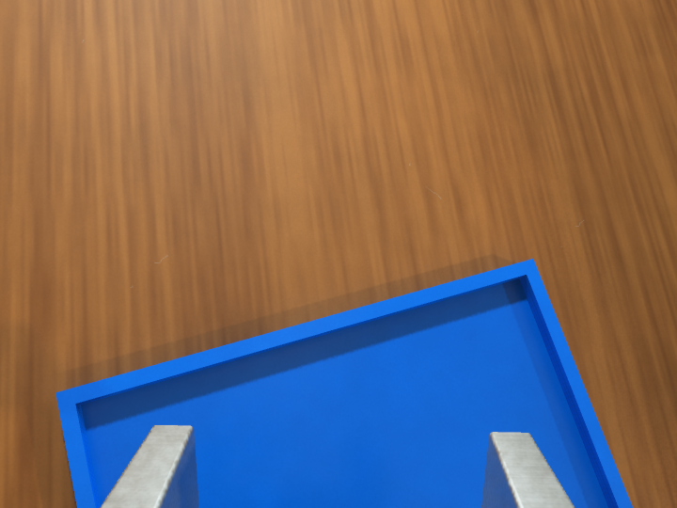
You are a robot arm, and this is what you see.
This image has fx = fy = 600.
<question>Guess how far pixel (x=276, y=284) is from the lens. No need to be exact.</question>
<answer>about 24 cm</answer>
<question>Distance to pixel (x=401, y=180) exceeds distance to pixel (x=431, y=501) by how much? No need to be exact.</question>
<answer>about 4 cm</answer>
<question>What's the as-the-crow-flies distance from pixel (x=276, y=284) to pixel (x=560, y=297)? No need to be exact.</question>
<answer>about 12 cm</answer>
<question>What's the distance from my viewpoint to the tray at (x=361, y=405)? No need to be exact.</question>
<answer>about 23 cm</answer>
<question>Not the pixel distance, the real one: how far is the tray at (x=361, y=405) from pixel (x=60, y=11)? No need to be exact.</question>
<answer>about 21 cm</answer>
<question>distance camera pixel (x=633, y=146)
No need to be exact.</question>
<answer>about 28 cm</answer>
